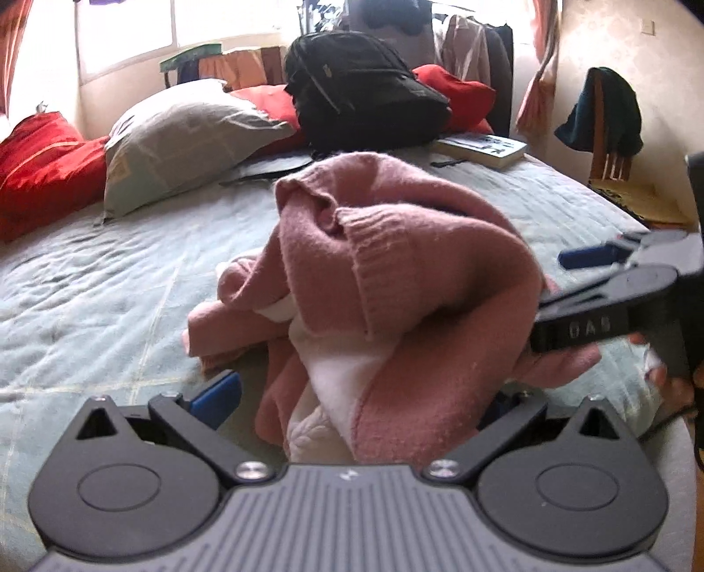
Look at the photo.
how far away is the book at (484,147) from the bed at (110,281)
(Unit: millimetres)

848

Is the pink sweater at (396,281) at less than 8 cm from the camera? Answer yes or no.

no

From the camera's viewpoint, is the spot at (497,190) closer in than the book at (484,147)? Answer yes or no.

yes

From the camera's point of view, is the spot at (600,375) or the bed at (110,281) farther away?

bed at (110,281)

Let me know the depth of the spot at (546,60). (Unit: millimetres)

1316

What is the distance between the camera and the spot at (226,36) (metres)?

1.703

